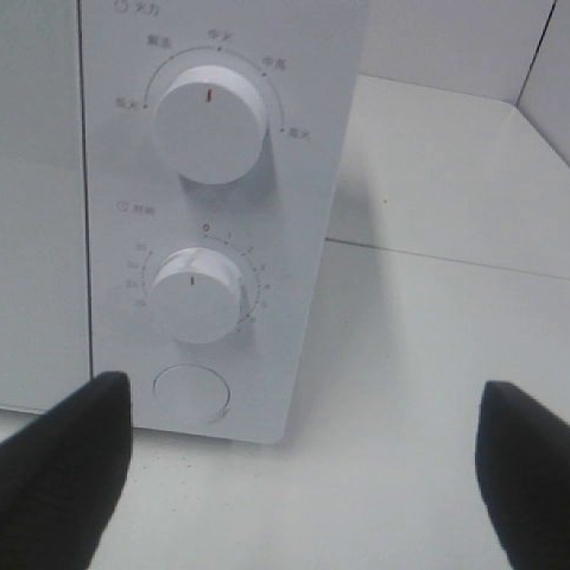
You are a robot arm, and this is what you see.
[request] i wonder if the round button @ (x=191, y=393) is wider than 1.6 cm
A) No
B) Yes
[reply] B
